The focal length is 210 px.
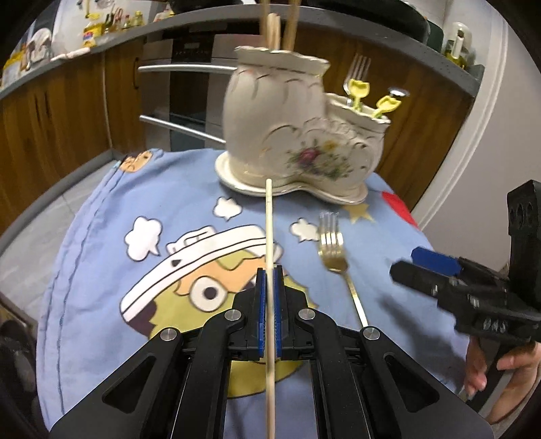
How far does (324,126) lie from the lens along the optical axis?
0.169 metres

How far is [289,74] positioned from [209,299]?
179mm

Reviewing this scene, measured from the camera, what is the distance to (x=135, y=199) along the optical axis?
0.598 feet

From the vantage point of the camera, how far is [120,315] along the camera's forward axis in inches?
4.30

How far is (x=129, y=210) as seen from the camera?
17.3cm

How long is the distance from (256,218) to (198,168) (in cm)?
10.3

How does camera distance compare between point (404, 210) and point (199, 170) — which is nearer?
point (199, 170)

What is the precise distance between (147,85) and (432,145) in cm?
94.4

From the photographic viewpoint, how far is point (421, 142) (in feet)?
1.103

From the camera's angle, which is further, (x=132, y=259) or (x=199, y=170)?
(x=199, y=170)

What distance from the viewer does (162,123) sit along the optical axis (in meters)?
0.603

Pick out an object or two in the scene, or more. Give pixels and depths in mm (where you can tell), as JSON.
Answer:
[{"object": "ceramic holder", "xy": [290, 134], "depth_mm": 161}, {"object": "silver fork", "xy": [358, 72]}, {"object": "chopstick", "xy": [269, 256]}, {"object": "blue cartoon cloth", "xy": [84, 270]}, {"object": "oven", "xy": [189, 88], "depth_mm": 519}, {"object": "gold fork", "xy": [333, 250], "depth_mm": 192}]

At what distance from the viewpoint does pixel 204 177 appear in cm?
22.9

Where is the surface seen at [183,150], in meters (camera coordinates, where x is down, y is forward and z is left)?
(-0.272, 0.694, 0.326)

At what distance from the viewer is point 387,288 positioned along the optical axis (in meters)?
0.170

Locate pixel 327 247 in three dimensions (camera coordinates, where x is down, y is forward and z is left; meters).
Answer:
(0.023, 0.193, -0.054)

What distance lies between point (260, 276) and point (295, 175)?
13.1cm

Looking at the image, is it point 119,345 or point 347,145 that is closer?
point 119,345
